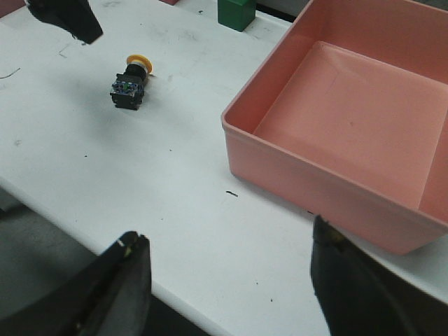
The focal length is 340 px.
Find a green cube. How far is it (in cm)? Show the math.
Pixel: (235, 13)
Endpoints: (218, 15), (255, 15)
Size in the image = 255 - 218 = 37 px
Physical size: about 6.2 cm
Distance from the camera = focal length * physical size / size in the image = 340 * 6.2 / 37 = 57.0 cm
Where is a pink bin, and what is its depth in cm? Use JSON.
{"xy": [337, 126], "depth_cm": 47.0}
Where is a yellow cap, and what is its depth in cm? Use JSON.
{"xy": [138, 59], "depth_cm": 50.1}
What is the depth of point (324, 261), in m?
0.101
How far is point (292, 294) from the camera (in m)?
0.352
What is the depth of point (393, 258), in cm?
37.3
